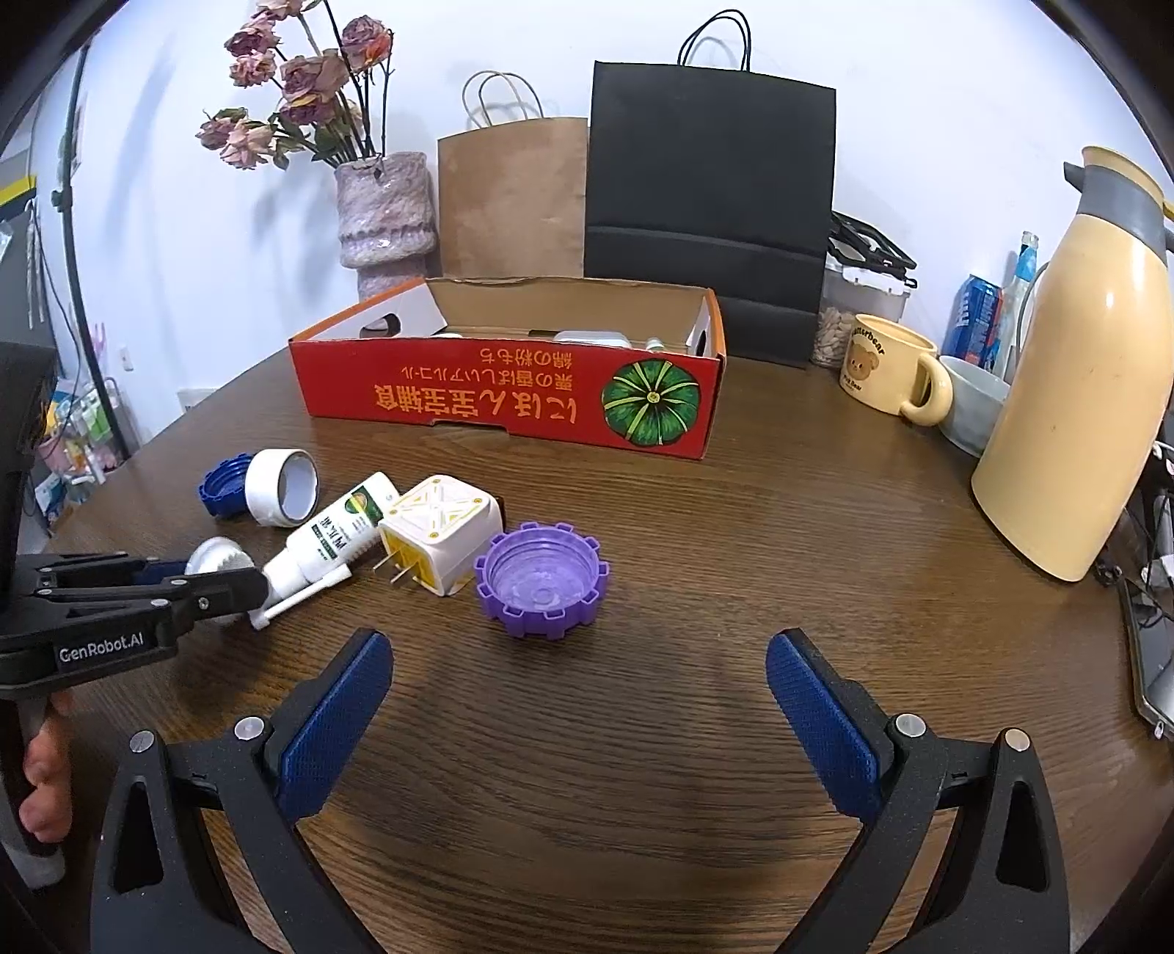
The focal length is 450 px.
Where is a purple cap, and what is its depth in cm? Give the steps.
Location: (540, 577)
Edges: (476, 577), (607, 583)
Apparent size = √((607 − 476)² + (583 − 577)²) = 131 px
True size ≈ 5.1 cm
Distance = focal length × true size ÷ apparent size = 450 × 5.1 ÷ 131 = 17.5 cm
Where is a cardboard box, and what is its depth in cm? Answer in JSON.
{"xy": [373, 362], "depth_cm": 28.3}
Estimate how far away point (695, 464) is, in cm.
27.6
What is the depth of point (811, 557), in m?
0.211
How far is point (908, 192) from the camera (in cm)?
35.3
